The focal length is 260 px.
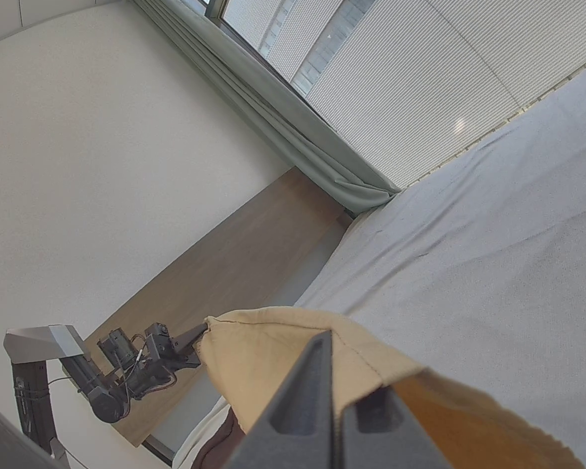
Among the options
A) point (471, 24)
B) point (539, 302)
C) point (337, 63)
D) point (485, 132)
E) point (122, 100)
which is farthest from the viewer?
point (122, 100)

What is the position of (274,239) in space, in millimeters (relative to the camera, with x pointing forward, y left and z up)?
(1265, 89, -26)

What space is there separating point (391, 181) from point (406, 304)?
920mm

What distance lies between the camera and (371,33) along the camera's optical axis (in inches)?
35.75

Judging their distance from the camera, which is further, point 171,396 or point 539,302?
point 171,396

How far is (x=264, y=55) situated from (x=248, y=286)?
4.169 ft

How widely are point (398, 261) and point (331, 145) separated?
790 millimetres

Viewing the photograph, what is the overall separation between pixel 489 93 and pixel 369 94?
21.98 inches

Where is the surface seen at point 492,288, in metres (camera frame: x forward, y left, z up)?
(0.332, -0.305, -0.095)

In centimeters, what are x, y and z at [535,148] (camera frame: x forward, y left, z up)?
(45.0, -60.1, 19.8)

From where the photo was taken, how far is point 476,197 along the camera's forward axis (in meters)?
0.563

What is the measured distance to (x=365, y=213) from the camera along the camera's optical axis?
1347mm

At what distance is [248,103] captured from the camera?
134.8 cm

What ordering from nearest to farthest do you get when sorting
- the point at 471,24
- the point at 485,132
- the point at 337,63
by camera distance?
the point at 471,24
the point at 485,132
the point at 337,63

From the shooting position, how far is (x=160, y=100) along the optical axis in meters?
1.330

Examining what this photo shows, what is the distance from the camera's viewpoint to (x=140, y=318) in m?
0.926

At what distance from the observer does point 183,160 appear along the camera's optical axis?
1.268 m

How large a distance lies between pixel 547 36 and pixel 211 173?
1633 millimetres

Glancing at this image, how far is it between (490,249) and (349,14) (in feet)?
3.817

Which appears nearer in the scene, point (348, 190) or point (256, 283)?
point (256, 283)

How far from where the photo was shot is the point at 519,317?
255 millimetres

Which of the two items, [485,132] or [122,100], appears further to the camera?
[122,100]

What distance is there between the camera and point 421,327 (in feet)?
1.365
